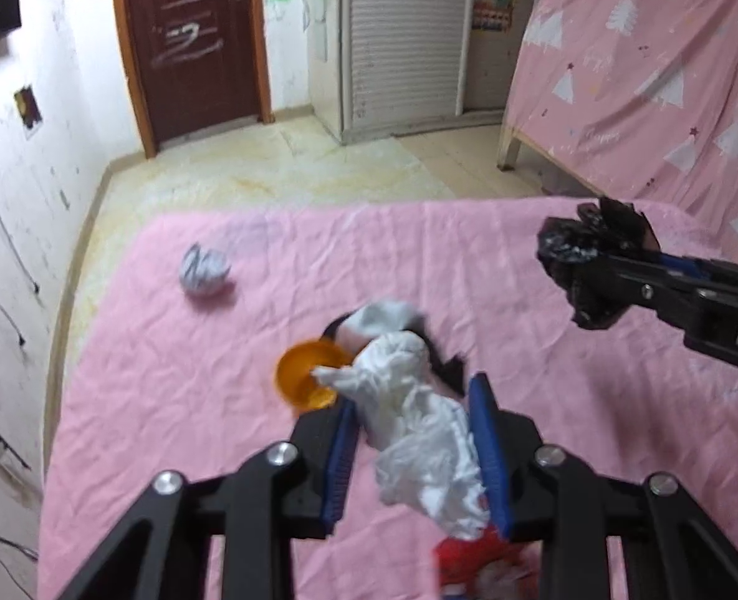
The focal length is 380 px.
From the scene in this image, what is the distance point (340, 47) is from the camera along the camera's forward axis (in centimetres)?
162.2

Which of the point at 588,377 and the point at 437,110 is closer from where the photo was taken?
the point at 588,377

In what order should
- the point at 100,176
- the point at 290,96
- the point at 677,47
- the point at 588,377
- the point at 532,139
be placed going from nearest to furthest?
the point at 588,377 → the point at 677,47 → the point at 532,139 → the point at 100,176 → the point at 290,96

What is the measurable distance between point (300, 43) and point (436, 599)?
262.4 centimetres

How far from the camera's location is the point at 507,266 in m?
0.270

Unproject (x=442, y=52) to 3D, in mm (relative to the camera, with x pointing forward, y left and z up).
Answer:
(1821, -379, 1398)

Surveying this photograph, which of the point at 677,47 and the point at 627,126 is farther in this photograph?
the point at 627,126

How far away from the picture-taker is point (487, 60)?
1.970 metres

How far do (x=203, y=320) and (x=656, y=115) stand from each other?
1.513m

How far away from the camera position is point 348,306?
24.8cm

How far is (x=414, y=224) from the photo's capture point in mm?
302

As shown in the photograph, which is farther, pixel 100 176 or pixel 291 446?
pixel 100 176

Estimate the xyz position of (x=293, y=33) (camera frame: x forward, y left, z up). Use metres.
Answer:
(1.953, 0.526, 1.648)

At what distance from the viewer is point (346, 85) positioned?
1800 mm

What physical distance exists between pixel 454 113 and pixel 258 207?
1.353 m

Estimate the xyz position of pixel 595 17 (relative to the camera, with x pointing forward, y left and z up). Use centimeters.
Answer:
(102.2, -86.5, 114.5)

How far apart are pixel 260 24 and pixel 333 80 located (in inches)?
26.81

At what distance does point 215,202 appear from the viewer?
1714 mm

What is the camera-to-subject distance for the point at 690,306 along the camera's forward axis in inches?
3.67

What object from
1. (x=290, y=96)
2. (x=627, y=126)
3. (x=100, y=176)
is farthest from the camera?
(x=290, y=96)

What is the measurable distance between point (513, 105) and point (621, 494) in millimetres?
1919

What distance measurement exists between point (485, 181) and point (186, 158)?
5.767ft

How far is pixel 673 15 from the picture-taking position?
74.1 centimetres
